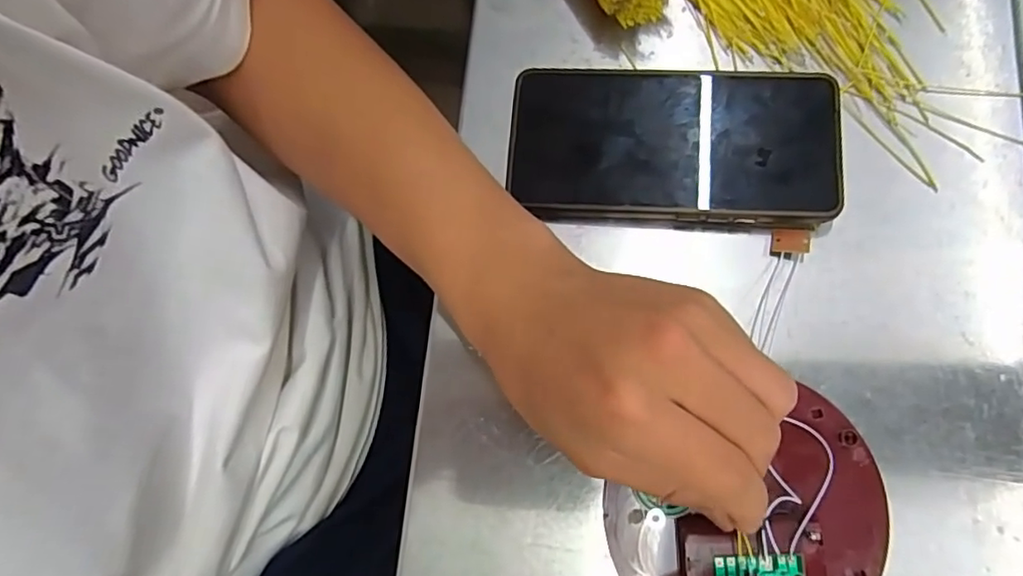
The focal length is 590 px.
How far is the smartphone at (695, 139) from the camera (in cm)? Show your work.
Edges: (508, 145), (841, 154)
Actual span parallel to the image plane ≈ 16.8 cm
Span in pixels = √((841 - 508)² + (154 - 145)²) = 333 px
Distance from the camera = focal length × actual span / span in pixels = 590 × 16.8 / 333 = 29.8 cm
